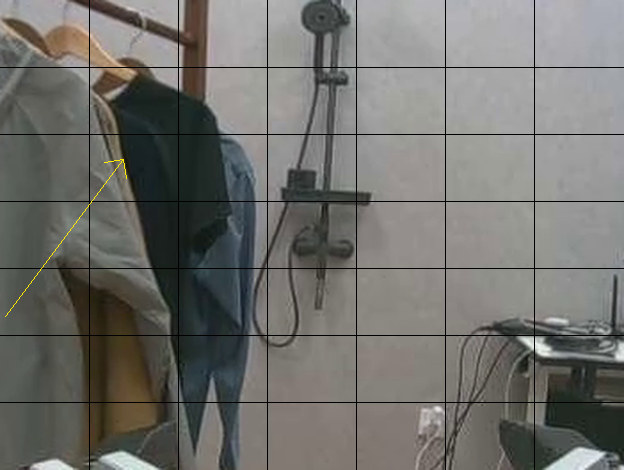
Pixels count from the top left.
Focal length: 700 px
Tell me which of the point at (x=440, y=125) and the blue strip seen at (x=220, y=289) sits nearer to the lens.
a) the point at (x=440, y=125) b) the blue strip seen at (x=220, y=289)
b)
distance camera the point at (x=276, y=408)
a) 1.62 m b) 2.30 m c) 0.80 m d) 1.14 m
b)
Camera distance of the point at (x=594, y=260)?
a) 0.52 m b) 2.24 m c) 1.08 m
b)
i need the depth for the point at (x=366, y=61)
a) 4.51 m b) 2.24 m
b)
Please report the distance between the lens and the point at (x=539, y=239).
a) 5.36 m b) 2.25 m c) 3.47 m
b)
